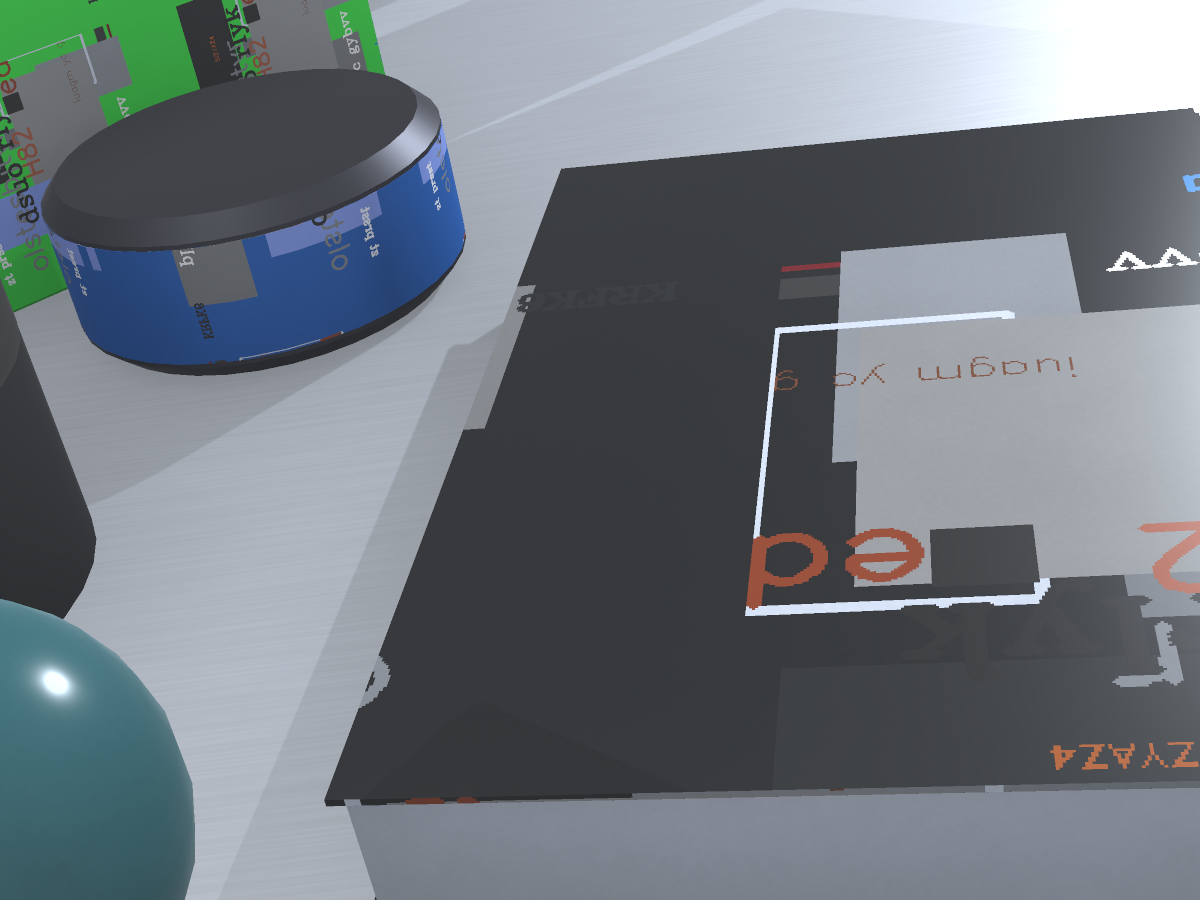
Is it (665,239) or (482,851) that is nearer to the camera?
(482,851)

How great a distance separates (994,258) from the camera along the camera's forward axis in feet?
0.952

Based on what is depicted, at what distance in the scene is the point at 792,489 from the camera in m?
0.242

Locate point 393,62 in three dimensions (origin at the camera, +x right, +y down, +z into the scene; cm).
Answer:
(-5.9, -11.1, 49.8)

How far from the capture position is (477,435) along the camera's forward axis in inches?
10.56

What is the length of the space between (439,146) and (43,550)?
12.5 centimetres

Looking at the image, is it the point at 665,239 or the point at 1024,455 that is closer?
the point at 1024,455

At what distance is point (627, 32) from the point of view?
48.7 centimetres

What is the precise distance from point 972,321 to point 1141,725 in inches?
3.79

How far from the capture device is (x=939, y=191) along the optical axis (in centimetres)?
31.5

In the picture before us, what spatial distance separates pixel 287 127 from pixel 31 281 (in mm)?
75

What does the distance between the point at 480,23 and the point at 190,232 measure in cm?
20.9

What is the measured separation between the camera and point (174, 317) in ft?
1.110

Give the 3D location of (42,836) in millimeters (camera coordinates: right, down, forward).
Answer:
(-57, 40, 177)

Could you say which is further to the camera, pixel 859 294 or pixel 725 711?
pixel 859 294

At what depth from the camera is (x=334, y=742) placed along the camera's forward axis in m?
0.247

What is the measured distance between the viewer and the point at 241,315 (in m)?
0.337

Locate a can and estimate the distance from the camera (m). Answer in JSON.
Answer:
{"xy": [256, 221], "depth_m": 0.329}
